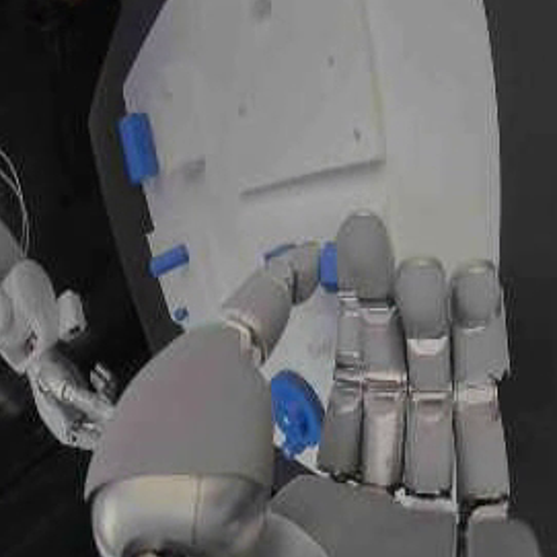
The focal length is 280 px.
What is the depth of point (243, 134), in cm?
16.2
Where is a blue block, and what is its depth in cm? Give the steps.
Pixel: (134, 132)
Edges: (131, 113), (145, 180)
Apparent size = √((145 − 131)² + (180 − 113)²) = 68 px
Actual size ≈ 6.2 cm
Depth = focal length × actual size ÷ apparent size = 280 × 6.2 ÷ 68 = 25.5 cm
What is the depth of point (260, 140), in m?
0.155
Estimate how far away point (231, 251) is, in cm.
22.5
